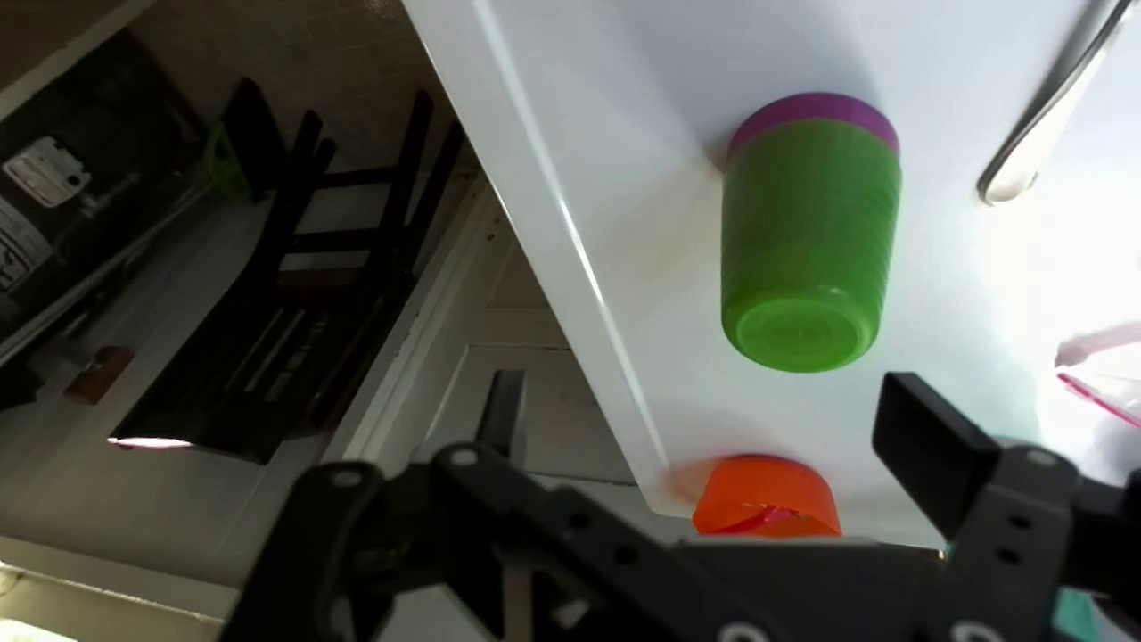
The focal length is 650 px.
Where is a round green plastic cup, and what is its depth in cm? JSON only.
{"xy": [809, 235], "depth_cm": 23.4}
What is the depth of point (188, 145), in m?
1.65
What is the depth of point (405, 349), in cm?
122.5
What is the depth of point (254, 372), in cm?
116.1
